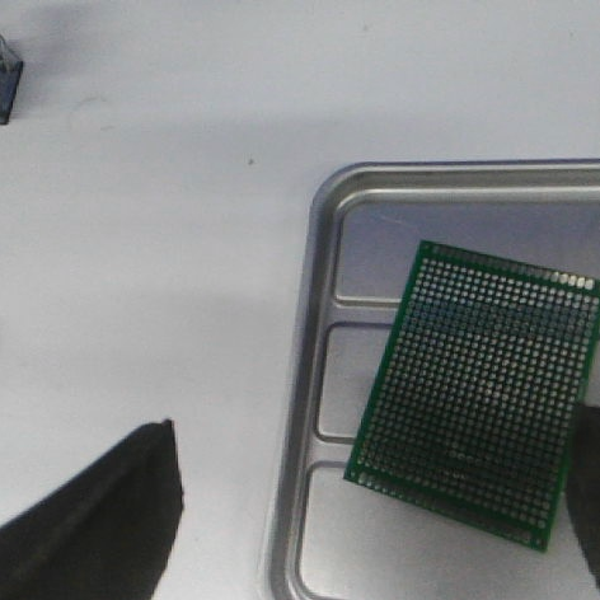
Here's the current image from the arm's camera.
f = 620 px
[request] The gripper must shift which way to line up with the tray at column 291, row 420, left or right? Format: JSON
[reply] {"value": "left"}
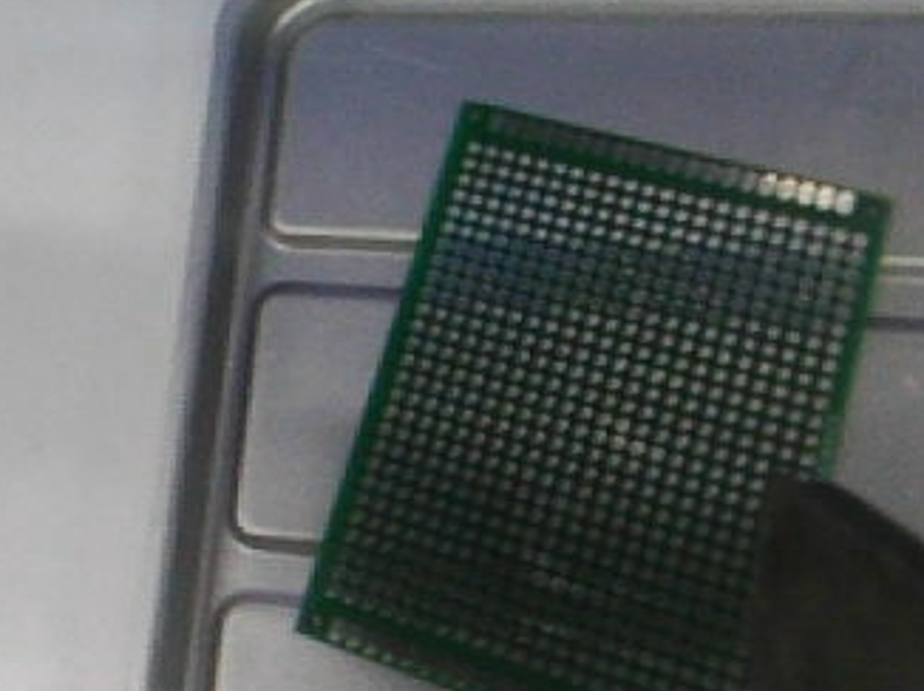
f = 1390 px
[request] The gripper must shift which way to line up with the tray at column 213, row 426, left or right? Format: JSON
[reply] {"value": "left"}
